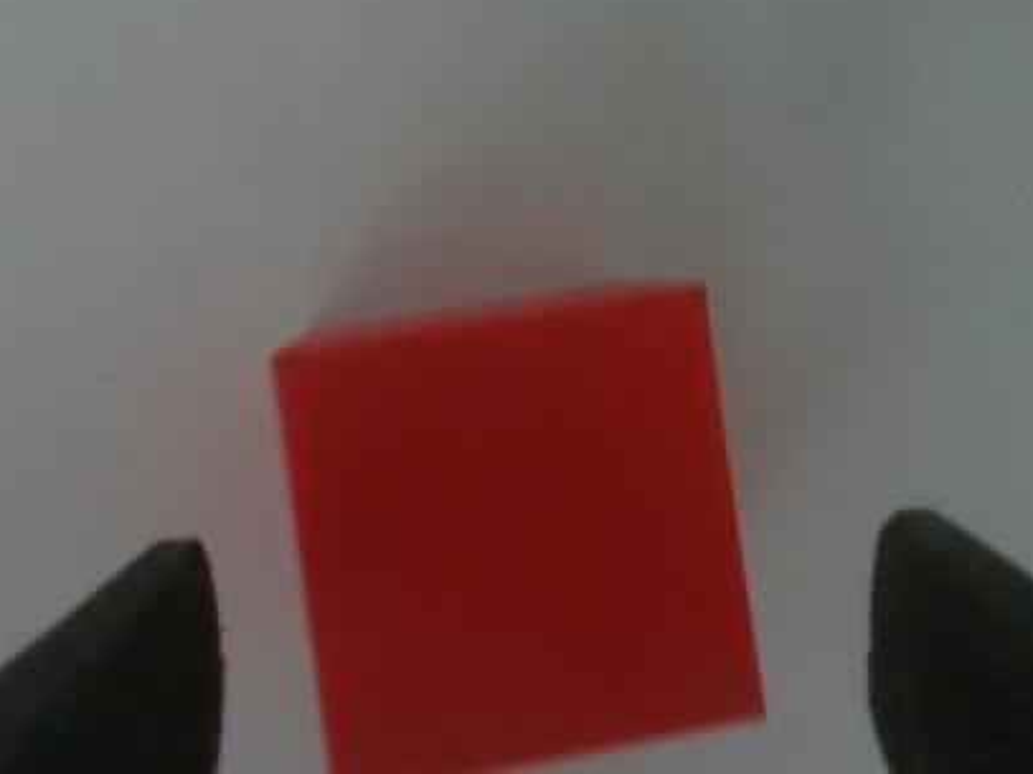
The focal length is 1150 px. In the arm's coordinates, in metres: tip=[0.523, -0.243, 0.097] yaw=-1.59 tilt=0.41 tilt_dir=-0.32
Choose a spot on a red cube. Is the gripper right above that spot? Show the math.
Red cube: at (521, 524)
Spot straight below the gripper: (543, 558)
Gap right in the image ~ -0.003 m
Gap up in the image ~ 0.005 m
Image right, in the arm's axes = (cos(yaw), sin(yaw)) = (cos(-1.59), sin(-1.59)) = (-0.019, -1.000)
Image up, in the arm's axes = (-sin(yaw), cos(yaw)) = (1.000, -0.019)
Move = gap right * image right + gap up * image up = -0.003 * (-0.019, -1.000) + 0.005 * (1.000, -0.019) = (0.005, 0.003) m
Goal = tip + move = (0.523, -0.243) + (0.005, 0.003) = (0.528, -0.240) m
Distance to move = sqrt(0.005**2 + 0.003**2) = 0.006 m
Lined up (within 0.02 m)? 0.006 < 0.02, so yes
